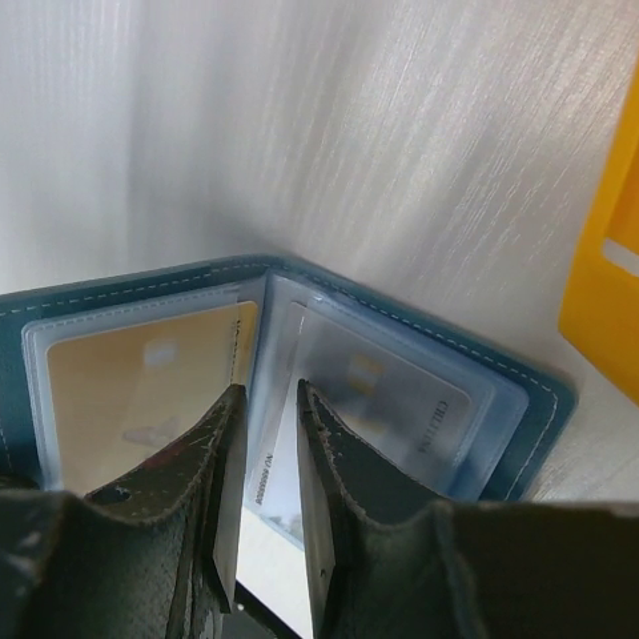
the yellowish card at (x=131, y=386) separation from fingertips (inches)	1.5
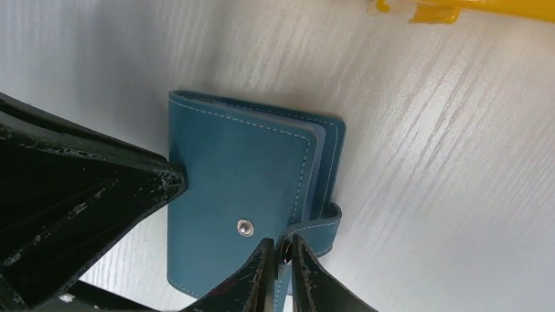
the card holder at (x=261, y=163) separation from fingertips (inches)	1.4
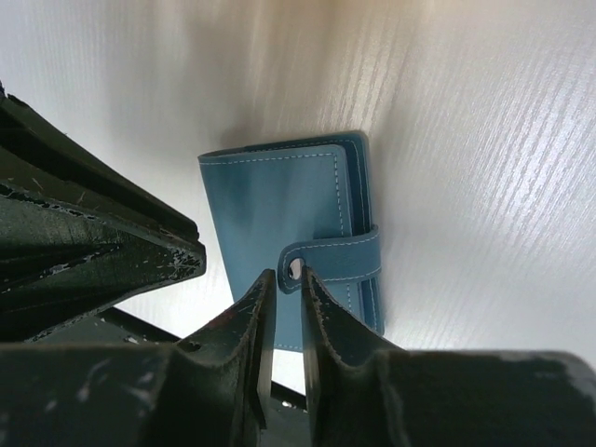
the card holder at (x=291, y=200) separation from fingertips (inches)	1.4
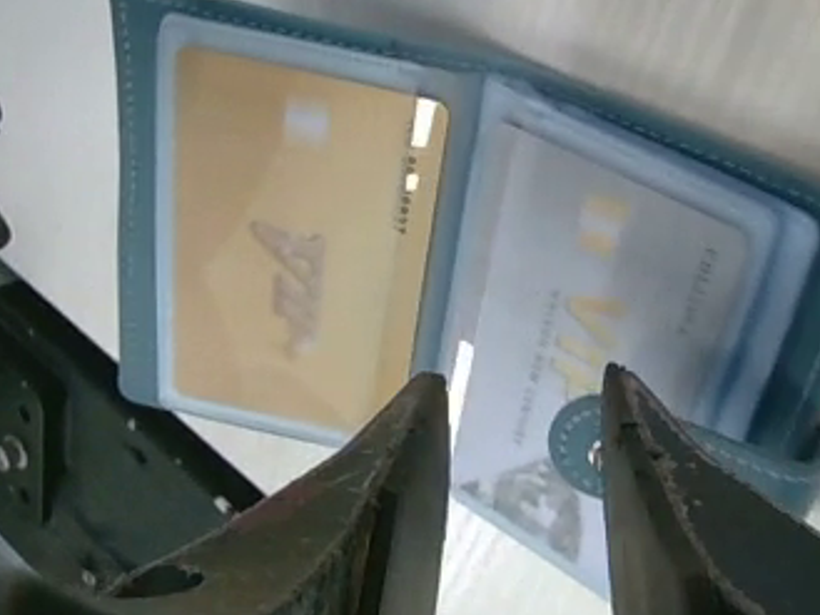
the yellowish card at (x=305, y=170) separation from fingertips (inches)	3.1
